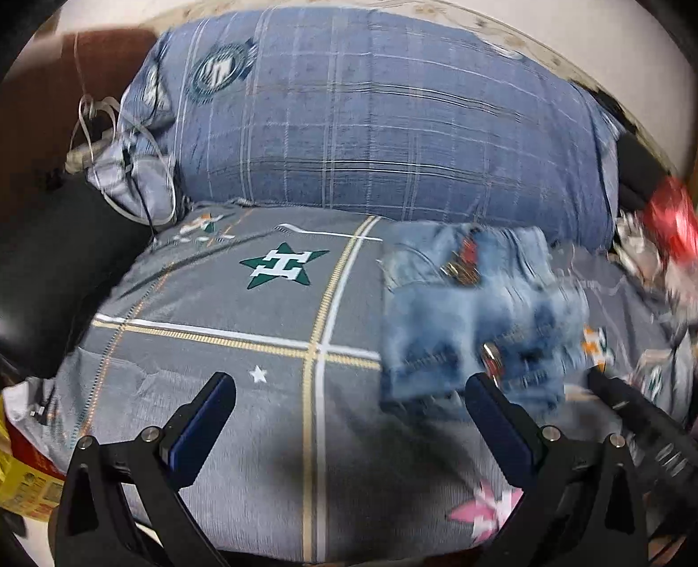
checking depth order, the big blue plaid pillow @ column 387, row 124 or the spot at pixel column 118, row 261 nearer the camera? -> the spot at pixel column 118, row 261
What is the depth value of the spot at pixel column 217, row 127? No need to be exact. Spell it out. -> sixteen inches
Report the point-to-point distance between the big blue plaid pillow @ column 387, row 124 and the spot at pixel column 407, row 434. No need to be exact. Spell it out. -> nineteen inches
